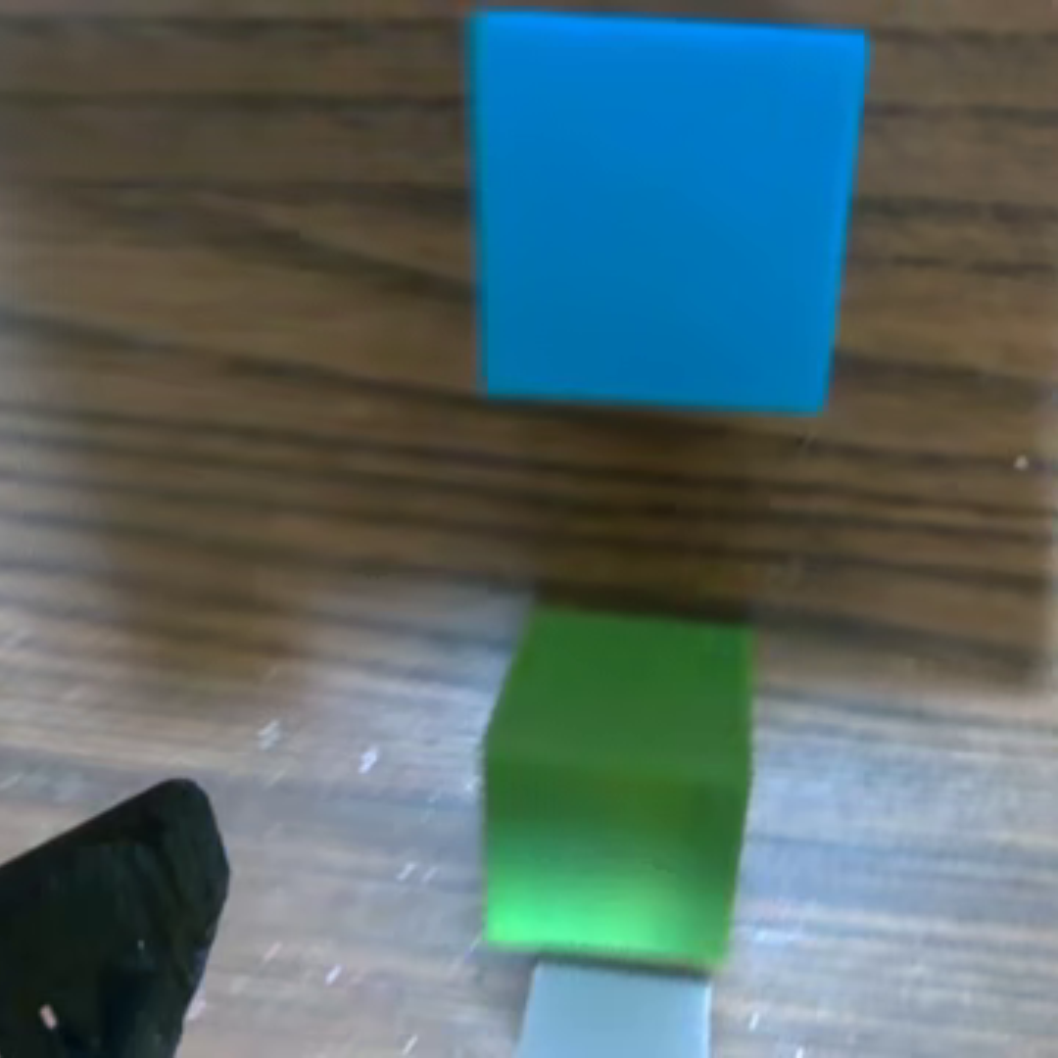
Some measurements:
Q: Please identify which of the small green plastic cube seen at (621, 777) and the bright blue plastic cube seen at (668, 213) is nearest the camera.
(A) the small green plastic cube
(B) the bright blue plastic cube
A: B
Q: Please estimate the real-world length of the small green plastic cube seen at (621, 777), taking its longest visible dimension.
(A) 3.0 in
(B) 1.5 in
A: B
Q: In three-dimensional space, how far apart are the small green plastic cube seen at (621, 777) and the bright blue plastic cube seen at (668, 213)?
(A) 2.0 in
(B) 0.9 in
(C) 0.2 in
(D) 0.4 in
A: A
Q: Estimate the small green plastic cube seen at (621, 777)'s real width, not how big it looks in the image.
(A) 1.0 in
(B) 3.5 in
(C) 1.9 in
(D) 0.5 in
A: A
